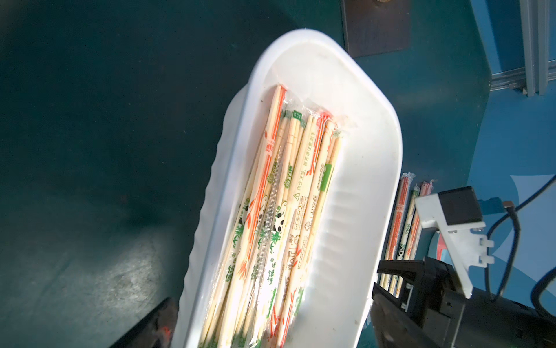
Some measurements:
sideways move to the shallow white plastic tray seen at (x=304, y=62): 0.018 m to the right
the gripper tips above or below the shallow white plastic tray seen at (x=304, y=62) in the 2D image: below
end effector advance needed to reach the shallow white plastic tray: 0.076 m
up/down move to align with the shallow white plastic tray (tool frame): 0.096 m up
